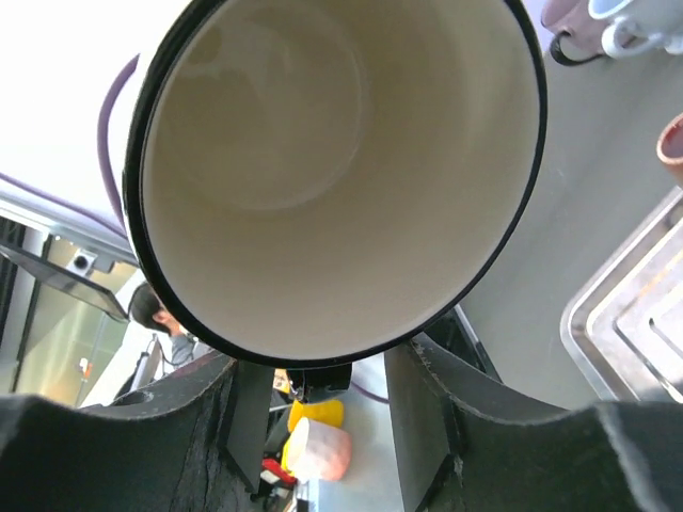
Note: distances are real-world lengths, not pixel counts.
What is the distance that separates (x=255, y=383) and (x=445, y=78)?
9.0 centimetres

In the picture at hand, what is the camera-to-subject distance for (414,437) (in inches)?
3.62

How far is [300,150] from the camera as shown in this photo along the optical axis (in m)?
0.134

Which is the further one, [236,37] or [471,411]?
[236,37]

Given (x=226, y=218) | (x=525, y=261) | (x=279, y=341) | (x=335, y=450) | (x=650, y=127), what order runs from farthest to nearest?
(x=335, y=450), (x=525, y=261), (x=650, y=127), (x=226, y=218), (x=279, y=341)

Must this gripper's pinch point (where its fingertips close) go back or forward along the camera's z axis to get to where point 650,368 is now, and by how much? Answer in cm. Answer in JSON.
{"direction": "forward", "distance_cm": 17.1}

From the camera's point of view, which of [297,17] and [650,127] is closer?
[297,17]

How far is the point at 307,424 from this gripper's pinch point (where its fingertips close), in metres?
0.623

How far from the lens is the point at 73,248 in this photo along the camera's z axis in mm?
826

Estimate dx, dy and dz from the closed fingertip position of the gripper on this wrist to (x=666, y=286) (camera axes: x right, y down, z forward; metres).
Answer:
(0.266, 0.002, 0.185)

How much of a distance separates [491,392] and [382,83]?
9.0 cm

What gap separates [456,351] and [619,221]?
0.808 ft

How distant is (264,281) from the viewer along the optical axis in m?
0.116

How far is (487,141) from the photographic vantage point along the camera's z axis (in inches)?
3.92

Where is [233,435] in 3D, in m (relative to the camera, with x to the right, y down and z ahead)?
(-0.021, 0.034, 0.081)

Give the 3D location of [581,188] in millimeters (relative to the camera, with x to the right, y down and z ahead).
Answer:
(270, -80, 468)

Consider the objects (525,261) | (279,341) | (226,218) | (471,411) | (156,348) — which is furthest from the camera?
(156,348)

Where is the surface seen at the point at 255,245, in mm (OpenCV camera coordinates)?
(-25, -4, 124)

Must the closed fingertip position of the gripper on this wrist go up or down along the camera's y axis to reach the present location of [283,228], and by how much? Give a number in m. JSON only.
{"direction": "up", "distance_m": 0.030}

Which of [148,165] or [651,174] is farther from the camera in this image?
[651,174]

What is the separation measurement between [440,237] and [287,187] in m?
0.054

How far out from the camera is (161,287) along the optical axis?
3.13 inches

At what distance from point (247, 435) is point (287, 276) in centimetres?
4.4

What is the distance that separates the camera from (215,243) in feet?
0.374

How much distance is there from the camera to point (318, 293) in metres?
0.116

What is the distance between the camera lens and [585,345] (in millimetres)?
377

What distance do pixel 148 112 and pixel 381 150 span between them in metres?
0.081
